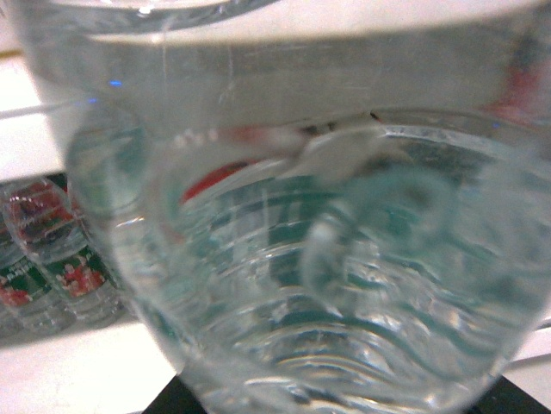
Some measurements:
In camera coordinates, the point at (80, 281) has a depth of 0.355 m.
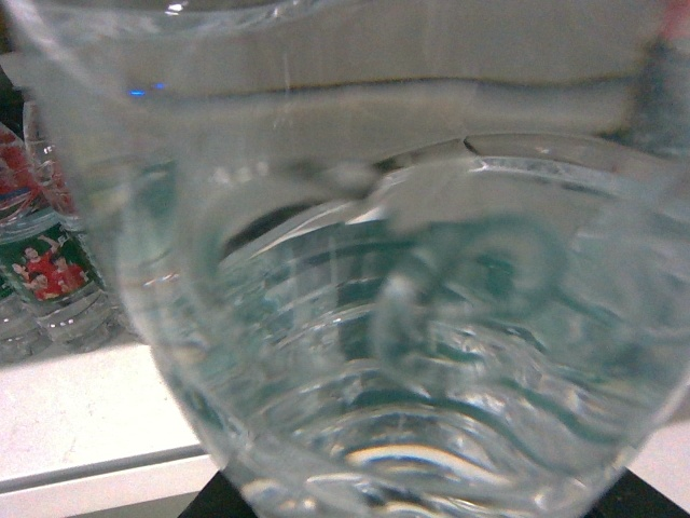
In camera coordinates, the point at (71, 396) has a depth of 0.349 m.
